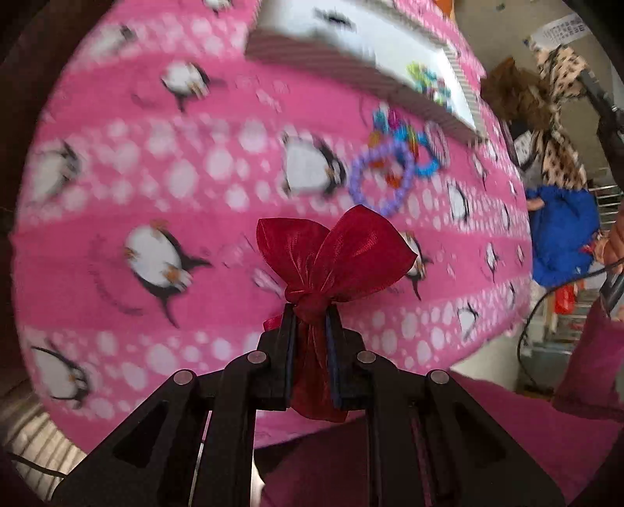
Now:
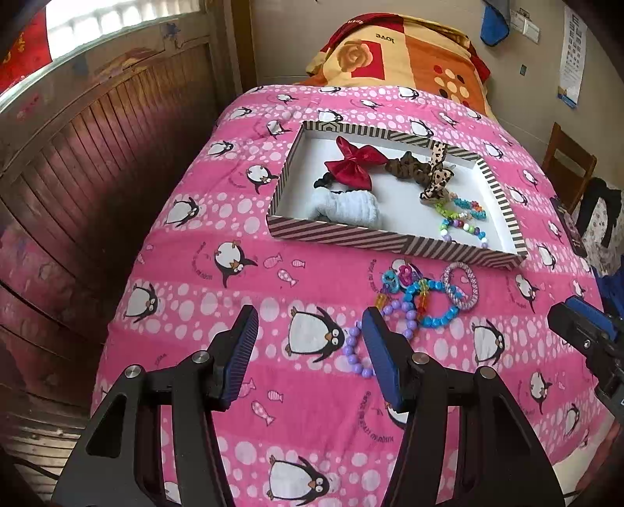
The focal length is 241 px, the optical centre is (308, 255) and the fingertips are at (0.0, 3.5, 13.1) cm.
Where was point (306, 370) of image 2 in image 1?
[311, 213]
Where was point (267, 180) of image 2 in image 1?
[228, 5]
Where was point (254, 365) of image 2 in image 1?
[241, 215]
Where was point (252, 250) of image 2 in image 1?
[217, 69]
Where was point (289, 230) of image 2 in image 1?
[277, 44]
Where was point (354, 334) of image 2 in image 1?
[358, 167]
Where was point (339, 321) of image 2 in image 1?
[339, 153]
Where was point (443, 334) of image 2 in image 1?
[428, 185]
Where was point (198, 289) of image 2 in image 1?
[141, 123]
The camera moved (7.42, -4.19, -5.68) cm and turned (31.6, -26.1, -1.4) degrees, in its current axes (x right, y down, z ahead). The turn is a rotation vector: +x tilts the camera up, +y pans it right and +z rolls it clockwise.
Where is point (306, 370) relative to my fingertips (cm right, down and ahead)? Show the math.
In image 1: (311, 213)
Lens distortion: small
Corrected for the turn = (311, 213) rotated by (-31.6, 26.1, 1.4) degrees = (437, 359)
Disparity in x = 437 − 306 = 131 px
Pixels from centre = 437 − 308 = 129 px
Depth = (focal length × move right − pixels from centre × move ahead) / disparity = (241 × 7.42 − 129 × (-5.68)) / 131 = (1788.22 − (-732.72)) / 131 = 2520.94 / 131 = 19.2 cm
Right of the camera ≈ -0.2 cm
Down from the camera ≈ 10.0 cm
Offset = (right, down, depth) − fingertips = (-0.2, 10.0, 19.2) − (0.0, 3.5, 13.1) = (-0.2, 6.5, 6.1) cm
Between the fingers? no
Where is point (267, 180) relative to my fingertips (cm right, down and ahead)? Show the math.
In image 1: (228, 5)
Lens distortion: too large to triangulate
Depth by eye ≈ 32.1 cm
Right of the camera ≈ -5.7 cm
Down from the camera ≈ -10.5 cm
Offset = (right, down, depth) − fingertips = (-5.7, -10.5, 32.1) − (0.0, 3.5, 13.1) = (-5.7, -14.0, 19.0) cm
Between the fingers? no
